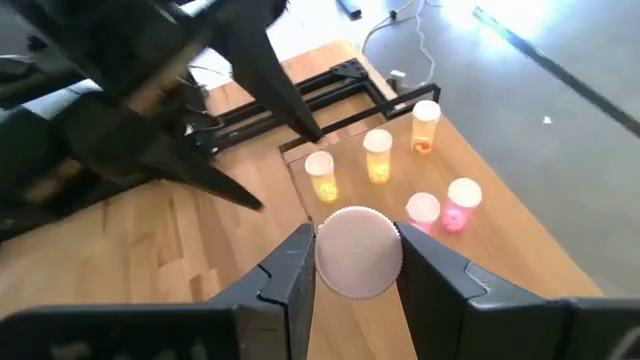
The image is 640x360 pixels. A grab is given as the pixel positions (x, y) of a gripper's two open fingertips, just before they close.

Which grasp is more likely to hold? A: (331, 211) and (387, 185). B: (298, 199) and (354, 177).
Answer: B

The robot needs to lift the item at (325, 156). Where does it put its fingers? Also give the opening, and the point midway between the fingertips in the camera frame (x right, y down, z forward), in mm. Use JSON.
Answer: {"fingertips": [[300, 185], [345, 172]], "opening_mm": 48, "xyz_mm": [-4, -1, 331]}

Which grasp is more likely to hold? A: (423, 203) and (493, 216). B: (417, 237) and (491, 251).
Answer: A

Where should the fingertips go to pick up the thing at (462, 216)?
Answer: [[433, 198], [484, 220]]

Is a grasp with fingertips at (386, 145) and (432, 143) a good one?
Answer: No

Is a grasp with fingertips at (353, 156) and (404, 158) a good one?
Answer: Yes

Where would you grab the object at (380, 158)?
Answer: [[355, 158], [401, 157]]

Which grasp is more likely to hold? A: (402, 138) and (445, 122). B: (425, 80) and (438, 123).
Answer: A

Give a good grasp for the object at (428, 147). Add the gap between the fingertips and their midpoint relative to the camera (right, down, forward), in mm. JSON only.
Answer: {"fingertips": [[401, 127], [447, 132]], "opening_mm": 47, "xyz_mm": [103, -53, 345]}

